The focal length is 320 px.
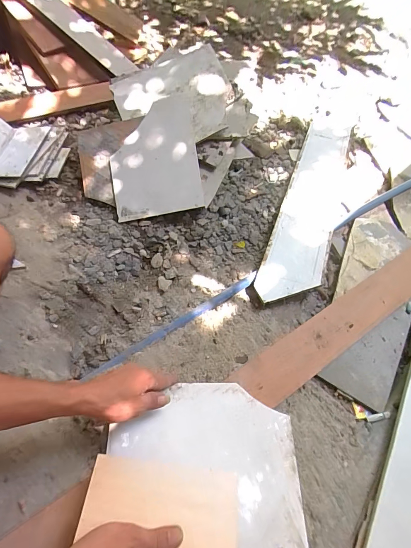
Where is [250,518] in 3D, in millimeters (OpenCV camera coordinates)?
(66, 359, 471)

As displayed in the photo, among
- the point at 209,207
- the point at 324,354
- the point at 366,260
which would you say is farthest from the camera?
the point at 209,207

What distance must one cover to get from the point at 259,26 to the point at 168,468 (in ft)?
5.735

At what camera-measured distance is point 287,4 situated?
158.3 centimetres

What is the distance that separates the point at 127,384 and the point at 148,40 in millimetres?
1431

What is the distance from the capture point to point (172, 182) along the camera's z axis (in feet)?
2.559

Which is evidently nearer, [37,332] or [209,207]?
[37,332]

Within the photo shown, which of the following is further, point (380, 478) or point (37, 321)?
point (37, 321)

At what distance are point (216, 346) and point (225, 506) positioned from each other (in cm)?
26.8

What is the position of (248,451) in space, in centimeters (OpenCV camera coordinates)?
(6.9, 28.4, 51.4)

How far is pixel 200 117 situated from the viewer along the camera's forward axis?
834mm

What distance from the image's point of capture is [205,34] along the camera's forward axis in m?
1.374

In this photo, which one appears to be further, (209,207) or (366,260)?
(209,207)

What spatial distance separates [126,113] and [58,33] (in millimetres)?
445

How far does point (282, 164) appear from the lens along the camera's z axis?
0.971 metres

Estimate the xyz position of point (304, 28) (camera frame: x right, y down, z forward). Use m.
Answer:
(0.449, -1.113, 1.456)

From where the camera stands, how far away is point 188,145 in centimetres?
79.8

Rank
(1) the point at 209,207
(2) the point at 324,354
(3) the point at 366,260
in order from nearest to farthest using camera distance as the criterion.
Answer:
(2) the point at 324,354 < (3) the point at 366,260 < (1) the point at 209,207

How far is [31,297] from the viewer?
0.673 m

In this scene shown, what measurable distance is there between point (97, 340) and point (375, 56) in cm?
160.0

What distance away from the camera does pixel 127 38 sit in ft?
3.830

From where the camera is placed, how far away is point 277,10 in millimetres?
1571

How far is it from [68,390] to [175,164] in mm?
581
